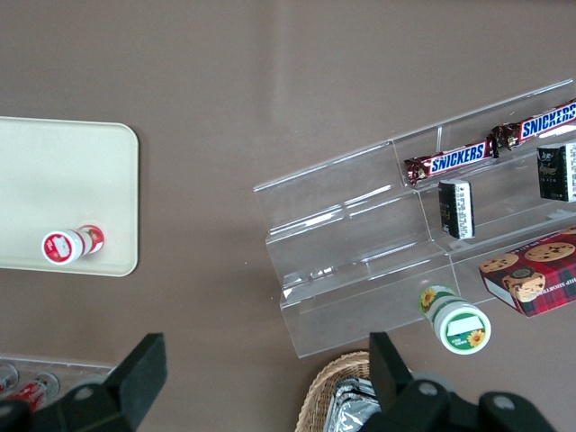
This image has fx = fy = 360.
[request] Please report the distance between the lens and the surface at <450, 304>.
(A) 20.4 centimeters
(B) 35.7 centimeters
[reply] (B) 35.7 centimeters
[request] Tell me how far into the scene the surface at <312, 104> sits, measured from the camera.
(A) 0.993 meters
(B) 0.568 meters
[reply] (B) 0.568 meters
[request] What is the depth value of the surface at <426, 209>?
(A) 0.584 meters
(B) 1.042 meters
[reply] (A) 0.584 meters
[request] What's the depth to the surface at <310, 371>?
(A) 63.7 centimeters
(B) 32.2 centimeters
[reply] (A) 63.7 centimeters
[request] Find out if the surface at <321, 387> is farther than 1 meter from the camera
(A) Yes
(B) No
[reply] (B) No
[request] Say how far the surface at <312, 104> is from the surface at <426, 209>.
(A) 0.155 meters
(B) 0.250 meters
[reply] (B) 0.250 meters
